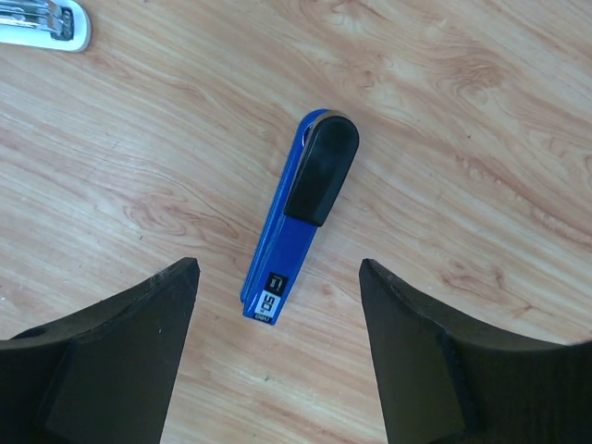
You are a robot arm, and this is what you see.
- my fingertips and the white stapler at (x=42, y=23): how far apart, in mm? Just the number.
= 213
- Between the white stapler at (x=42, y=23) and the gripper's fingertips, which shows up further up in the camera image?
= the white stapler at (x=42, y=23)
